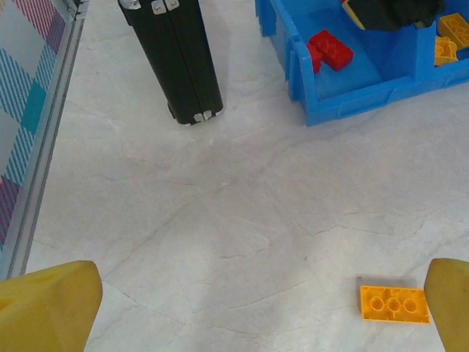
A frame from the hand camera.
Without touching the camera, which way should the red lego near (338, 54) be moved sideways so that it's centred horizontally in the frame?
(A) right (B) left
(B) left

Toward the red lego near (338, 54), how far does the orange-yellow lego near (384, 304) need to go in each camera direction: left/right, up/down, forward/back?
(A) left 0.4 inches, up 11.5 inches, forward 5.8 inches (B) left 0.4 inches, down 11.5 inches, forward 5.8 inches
(A) left 0.4 inches, up 11.5 inches, forward 5.8 inches

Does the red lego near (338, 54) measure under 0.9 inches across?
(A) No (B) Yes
(A) No

